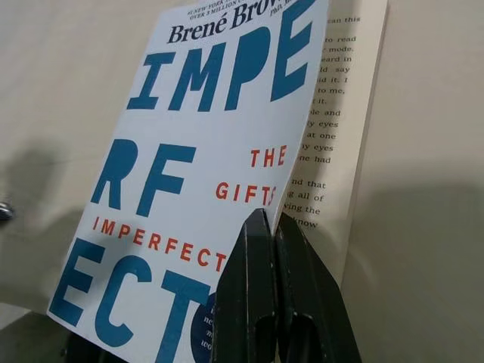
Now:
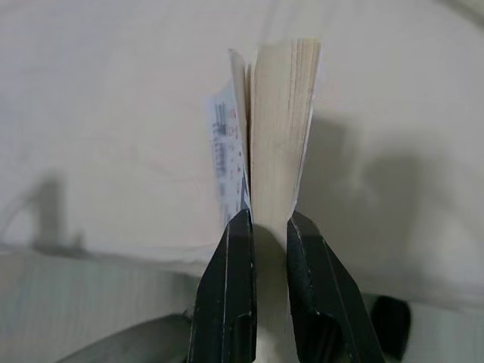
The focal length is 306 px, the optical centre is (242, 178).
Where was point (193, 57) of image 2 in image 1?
[101, 14]
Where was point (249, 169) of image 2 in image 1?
moved
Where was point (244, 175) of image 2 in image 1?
moved
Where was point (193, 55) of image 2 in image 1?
[102, 12]
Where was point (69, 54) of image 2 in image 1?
out of view
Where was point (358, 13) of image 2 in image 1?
out of view
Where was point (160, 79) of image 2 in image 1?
[62, 42]
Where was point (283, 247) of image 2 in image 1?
moved
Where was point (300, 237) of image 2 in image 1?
on the gripper
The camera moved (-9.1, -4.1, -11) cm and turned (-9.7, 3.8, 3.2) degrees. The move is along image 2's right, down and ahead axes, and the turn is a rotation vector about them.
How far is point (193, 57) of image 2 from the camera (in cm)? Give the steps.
Same point in image 1: (101, 14)
Lens distortion: small
Without the rotation = (101, 14) rotated by (9.7, -3.8, -3.2) degrees = (45, -58)
Shift in x = 45 - 193 = -148 px
Pixels from centre = 45 - 242 = -197 px
Depth = (focal length · move right - pixels from centre · move ahead) / shift = (306 · (-9.1) - (-197) · (-11)) / (-148) = (-2784.6 - 2167) / (-148) = -4951.6 / (-148) = 33.5 cm
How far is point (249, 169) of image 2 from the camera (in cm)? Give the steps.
Same point in image 1: it moved, so can't triangulate
Depth ≈ 10.1 cm
